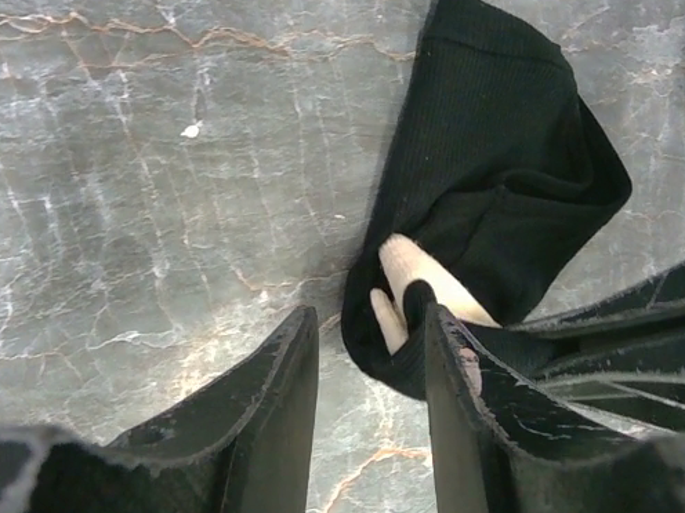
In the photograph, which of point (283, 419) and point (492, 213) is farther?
point (492, 213)

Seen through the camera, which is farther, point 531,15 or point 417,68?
point 531,15

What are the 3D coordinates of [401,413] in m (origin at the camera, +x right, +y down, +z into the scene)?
(0.024, 0.062, 0.237)

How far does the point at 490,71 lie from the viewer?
22.6 cm

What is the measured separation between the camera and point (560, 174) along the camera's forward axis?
0.24 meters

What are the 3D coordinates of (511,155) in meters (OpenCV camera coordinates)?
(0.067, -0.040, 0.232)

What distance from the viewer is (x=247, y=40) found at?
0.19 m

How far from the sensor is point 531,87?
23.3cm

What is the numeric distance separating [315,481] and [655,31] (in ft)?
0.87

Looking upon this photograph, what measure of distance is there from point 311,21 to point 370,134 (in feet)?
0.14

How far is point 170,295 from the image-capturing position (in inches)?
7.39

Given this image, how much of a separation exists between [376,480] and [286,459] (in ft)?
0.51

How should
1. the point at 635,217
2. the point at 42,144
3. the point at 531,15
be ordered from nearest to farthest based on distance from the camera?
the point at 42,144
the point at 531,15
the point at 635,217

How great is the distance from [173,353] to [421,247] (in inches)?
3.64

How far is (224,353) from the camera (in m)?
0.20

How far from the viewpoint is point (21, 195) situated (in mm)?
165

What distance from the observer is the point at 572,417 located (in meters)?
0.08

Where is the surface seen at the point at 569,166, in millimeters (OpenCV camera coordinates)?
(96, -38, 246)

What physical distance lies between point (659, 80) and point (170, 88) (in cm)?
24.6

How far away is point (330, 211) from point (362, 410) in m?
0.08

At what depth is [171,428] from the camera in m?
0.08

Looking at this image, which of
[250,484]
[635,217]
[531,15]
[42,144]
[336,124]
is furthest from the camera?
[635,217]

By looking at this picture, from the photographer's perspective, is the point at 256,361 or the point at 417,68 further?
the point at 417,68
